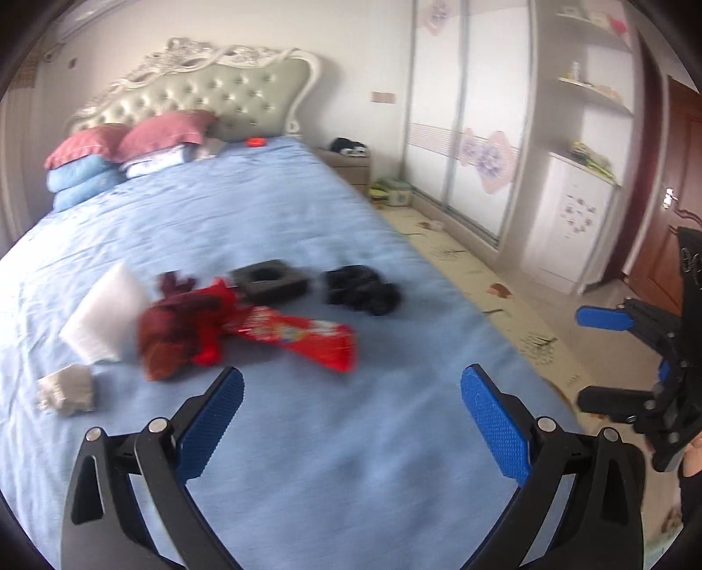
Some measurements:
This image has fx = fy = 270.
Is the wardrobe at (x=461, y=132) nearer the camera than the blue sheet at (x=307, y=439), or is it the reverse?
the blue sheet

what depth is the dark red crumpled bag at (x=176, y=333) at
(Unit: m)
0.177 meters

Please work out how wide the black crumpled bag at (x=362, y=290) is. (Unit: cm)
8.3 centimeters

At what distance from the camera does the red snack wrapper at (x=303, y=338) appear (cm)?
20.8 centimeters

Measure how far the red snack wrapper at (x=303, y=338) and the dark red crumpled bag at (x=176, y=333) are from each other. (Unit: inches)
4.1 inches

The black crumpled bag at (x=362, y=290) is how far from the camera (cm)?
24.9 centimeters

